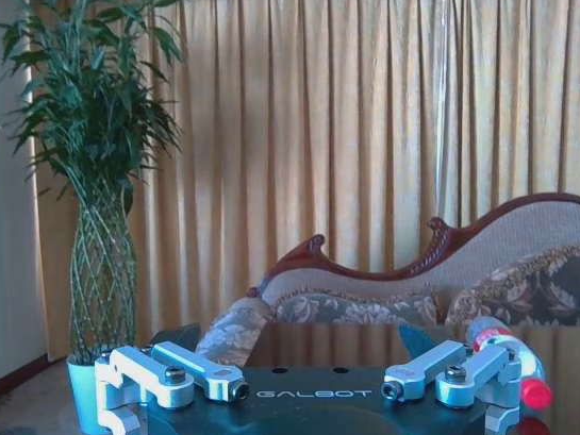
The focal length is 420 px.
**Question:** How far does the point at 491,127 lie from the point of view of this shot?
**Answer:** 2.50 m

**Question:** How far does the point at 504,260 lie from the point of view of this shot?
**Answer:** 1.86 m

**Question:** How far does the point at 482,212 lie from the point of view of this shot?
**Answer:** 2.47 m

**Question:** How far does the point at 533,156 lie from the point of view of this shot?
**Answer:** 2.49 m

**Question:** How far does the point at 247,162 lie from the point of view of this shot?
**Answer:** 2.58 m

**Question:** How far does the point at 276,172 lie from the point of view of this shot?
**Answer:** 2.57 m

